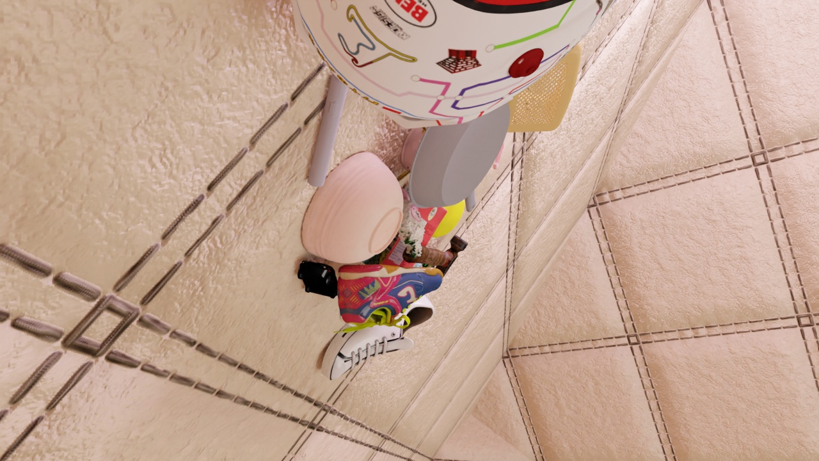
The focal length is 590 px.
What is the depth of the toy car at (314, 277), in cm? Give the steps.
Opposite edges: (298, 278), (337, 278)
Physical span ≈ 5.2 cm
Apparent span = 337 - 298 = 39 px
Distance = focal length × physical span / apparent span = 590 × 5.2 / 39 = 78.7 cm
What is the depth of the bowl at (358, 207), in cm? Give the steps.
Opposite edges: (353, 154), (353, 264)
Physical span ≈ 14.0 cm
Apparent span = 264 - 154 = 110 px
Distance = focal length × physical span / apparent span = 590 × 14.0 / 110 = 75.1 cm
